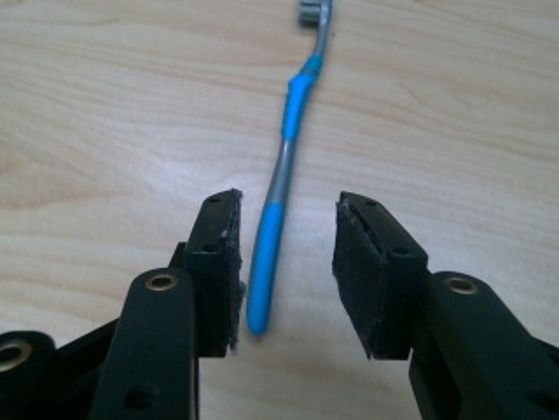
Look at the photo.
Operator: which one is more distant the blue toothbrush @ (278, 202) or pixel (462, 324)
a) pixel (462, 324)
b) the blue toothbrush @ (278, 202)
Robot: b
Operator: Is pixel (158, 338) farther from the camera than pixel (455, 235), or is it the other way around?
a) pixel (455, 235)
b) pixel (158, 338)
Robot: a
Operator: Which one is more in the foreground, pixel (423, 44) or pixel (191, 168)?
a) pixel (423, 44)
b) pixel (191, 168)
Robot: b
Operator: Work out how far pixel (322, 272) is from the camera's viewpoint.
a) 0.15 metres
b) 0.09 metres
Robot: a
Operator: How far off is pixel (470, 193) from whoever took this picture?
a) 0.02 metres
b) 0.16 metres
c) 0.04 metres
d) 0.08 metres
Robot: b
